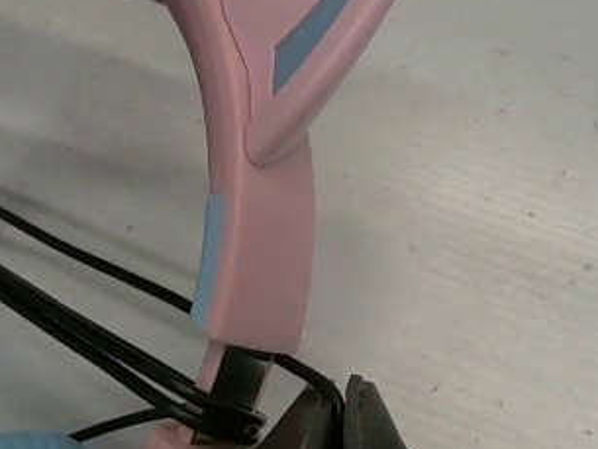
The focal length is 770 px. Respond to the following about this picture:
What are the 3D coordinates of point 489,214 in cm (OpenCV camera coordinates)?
(5.9, -0.3, 23.4)

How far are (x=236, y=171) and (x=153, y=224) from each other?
11.6cm

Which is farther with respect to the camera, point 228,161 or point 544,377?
point 544,377

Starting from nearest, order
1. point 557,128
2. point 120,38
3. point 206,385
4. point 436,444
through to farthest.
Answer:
1. point 206,385
2. point 436,444
3. point 557,128
4. point 120,38

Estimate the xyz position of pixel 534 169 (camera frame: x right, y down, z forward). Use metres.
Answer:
(0.074, -0.017, 0.238)

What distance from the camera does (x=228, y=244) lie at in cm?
13.1

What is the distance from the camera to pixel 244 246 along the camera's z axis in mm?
132

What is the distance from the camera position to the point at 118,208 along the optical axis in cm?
24.7

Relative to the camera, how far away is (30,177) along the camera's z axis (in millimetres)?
254

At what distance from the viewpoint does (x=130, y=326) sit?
0.232 metres

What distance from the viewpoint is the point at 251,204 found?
13.3cm

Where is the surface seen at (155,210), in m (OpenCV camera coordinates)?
(-0.044, -0.004, 0.245)

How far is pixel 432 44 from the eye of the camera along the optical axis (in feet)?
0.848

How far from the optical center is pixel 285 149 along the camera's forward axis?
5.36 inches

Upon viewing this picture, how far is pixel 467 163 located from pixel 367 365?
0.072 m

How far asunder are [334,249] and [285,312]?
98 mm

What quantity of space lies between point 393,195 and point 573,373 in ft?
0.251

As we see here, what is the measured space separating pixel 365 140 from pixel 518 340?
79 millimetres

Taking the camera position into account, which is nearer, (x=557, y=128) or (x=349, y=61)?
(x=349, y=61)

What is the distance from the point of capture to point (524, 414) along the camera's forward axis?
210 millimetres

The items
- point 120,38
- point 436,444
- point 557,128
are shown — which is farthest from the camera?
point 120,38

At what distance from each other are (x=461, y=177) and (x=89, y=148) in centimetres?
11.9
